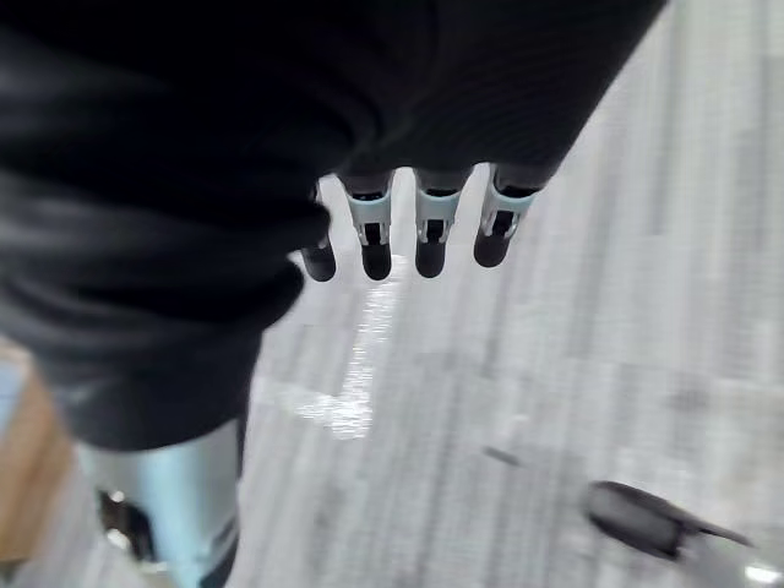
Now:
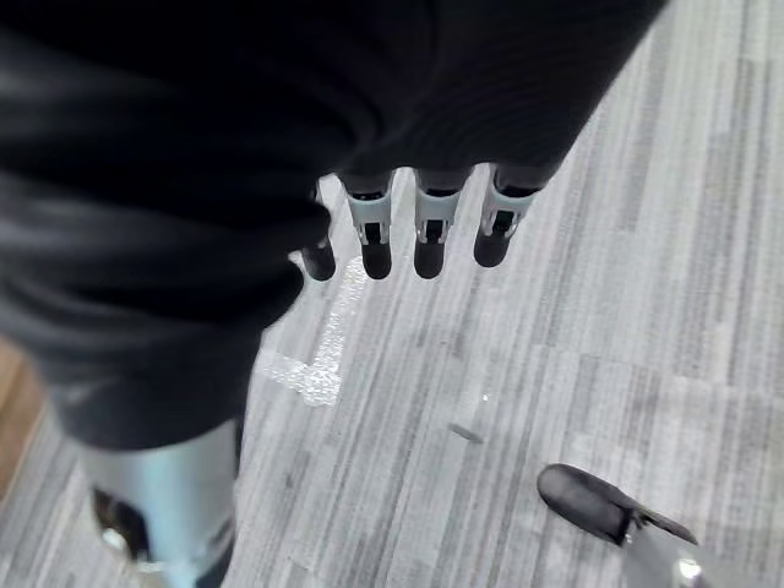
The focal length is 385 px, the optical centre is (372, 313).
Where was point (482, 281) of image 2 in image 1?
[508, 298]
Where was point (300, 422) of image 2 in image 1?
[330, 457]
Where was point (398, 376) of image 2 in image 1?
[428, 400]
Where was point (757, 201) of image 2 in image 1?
out of view
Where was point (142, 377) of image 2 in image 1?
on the gripper
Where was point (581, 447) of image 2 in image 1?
[626, 462]
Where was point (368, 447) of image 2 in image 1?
[401, 476]
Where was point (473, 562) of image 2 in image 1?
out of view
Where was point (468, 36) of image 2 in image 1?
on the gripper
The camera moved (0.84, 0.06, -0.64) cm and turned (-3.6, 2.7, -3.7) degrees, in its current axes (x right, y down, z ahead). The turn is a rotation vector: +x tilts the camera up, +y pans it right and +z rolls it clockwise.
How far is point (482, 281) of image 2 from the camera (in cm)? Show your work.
In image 1: (508, 298)
Lens distortion: small
Without the rotation = (508, 298) rotated by (3.6, -2.7, 3.7) degrees = (490, 282)
Shift in x = 490 − 482 = 8 px, too small to triangulate
Estimated depth ≈ 60.3 cm
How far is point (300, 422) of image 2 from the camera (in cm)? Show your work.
In image 1: (330, 457)
Lens distortion: small
Without the rotation = (330, 457) rotated by (3.6, -2.7, 3.7) degrees = (304, 427)
Shift in y = 427 − 422 = 5 px, too small to triangulate
Estimated depth ≈ 68.1 cm
